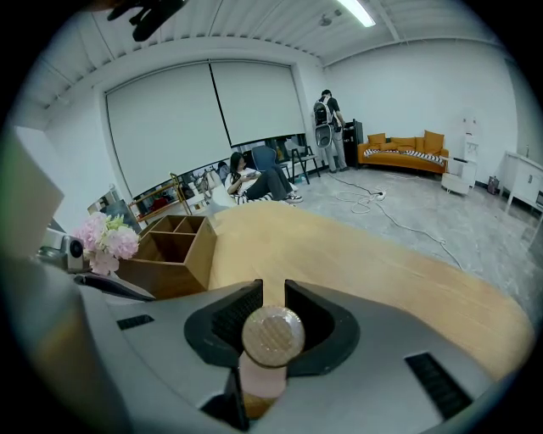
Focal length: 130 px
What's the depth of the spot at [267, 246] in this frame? 0.28 meters
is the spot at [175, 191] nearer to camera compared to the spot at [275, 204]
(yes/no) No
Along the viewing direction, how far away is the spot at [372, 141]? 2.14 meters
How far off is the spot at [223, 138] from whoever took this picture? 1.81 meters
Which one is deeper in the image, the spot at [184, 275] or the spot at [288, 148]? The spot at [288, 148]
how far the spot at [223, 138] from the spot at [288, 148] 1.12 meters
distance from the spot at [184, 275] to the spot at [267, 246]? 0.17 meters
